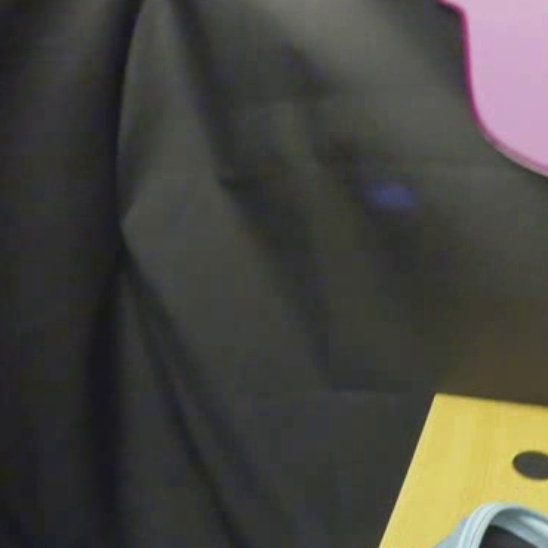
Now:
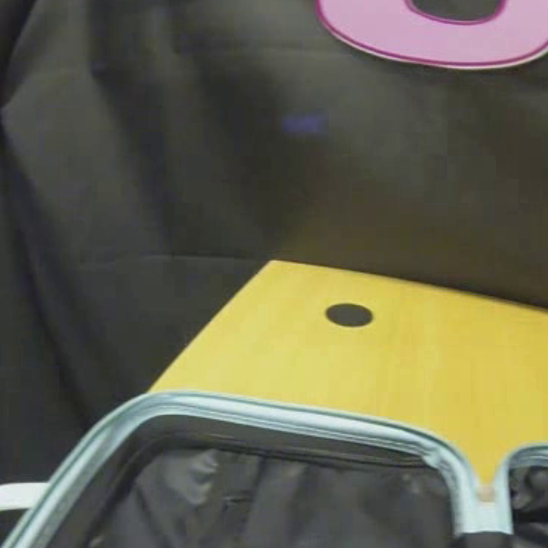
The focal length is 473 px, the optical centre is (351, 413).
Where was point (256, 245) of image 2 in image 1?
[420, 378]
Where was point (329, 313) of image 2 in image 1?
[516, 464]
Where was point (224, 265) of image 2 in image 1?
[385, 400]
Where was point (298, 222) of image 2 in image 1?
[466, 354]
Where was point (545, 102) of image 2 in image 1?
out of view
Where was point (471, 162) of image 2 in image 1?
out of view
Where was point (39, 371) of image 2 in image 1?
[192, 504]
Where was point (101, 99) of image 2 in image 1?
[238, 220]
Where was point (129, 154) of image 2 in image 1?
[280, 284]
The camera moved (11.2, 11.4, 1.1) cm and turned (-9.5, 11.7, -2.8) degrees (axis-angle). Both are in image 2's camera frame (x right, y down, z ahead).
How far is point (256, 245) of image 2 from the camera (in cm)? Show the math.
Same point in image 1: (420, 378)
Lens distortion: too large to triangulate
Estimated depth ≈ 62.1 cm
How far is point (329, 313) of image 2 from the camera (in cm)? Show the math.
Same point in image 1: (516, 464)
Lens distortion: too large to triangulate
Estimated depth ≈ 55.1 cm
